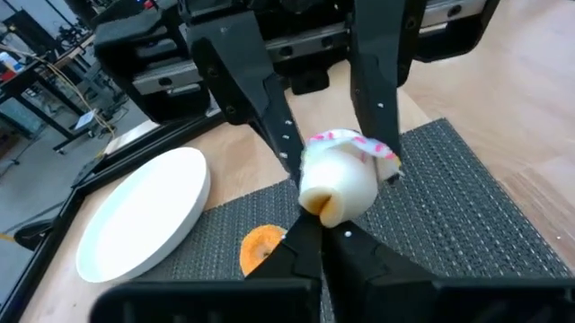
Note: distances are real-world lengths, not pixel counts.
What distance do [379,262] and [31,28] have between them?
202.94 inches

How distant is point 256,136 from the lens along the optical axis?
392 mm

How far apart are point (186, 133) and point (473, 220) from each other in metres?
0.409

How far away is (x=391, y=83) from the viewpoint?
0.106 m

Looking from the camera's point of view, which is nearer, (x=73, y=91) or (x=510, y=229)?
(x=510, y=229)

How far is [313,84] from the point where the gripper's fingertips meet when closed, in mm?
82

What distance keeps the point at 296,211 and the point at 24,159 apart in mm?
5903

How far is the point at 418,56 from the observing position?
16.1cm

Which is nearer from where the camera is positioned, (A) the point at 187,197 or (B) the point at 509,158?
(B) the point at 509,158

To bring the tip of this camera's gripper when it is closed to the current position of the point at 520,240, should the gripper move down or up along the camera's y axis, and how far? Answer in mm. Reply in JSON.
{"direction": "down", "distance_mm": 27}

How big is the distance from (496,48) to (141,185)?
0.470 m

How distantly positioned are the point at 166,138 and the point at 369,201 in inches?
17.90

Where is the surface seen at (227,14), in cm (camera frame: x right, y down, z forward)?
(-2.6, -6.3, 12.1)

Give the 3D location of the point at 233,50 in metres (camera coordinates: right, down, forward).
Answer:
(-0.022, -0.045, 0.114)

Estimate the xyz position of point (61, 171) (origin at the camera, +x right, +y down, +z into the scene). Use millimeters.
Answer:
(-2642, 82, 3332)

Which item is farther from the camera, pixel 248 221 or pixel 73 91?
pixel 73 91

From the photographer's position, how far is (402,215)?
0.223 meters

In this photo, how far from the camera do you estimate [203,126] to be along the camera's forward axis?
18.25 inches

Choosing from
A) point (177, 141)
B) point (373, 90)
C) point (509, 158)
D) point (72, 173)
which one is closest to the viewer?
point (373, 90)

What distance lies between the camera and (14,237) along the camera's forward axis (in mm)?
456

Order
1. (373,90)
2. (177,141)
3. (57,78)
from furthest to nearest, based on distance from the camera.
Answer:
(57,78) > (177,141) > (373,90)

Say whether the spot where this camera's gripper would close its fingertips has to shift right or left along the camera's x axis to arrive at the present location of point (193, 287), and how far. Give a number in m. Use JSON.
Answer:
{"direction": "left", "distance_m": 0.022}

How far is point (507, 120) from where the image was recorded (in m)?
0.237

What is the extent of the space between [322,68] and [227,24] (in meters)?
0.059

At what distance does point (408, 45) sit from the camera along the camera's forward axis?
0.420ft

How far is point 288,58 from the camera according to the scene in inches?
5.76

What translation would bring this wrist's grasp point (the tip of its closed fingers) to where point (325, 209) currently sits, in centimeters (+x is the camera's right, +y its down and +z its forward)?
(0.1, -0.5, -1.9)
